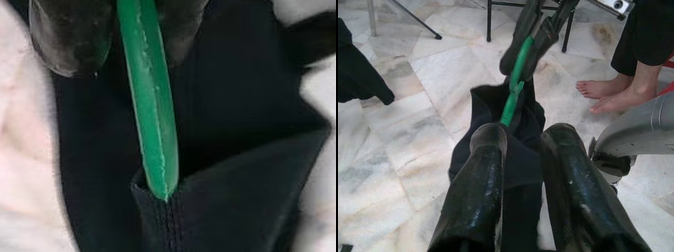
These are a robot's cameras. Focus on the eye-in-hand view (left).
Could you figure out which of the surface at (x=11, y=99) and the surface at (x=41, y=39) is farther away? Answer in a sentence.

It would be the surface at (x=11, y=99).

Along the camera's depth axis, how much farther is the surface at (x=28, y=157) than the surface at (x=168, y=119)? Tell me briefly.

Close to 31.2 in.

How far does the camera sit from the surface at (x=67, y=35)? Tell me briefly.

Around 2.9 in.

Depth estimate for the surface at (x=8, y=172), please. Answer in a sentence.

The camera is 34.9 in from the surface at (x=8, y=172).

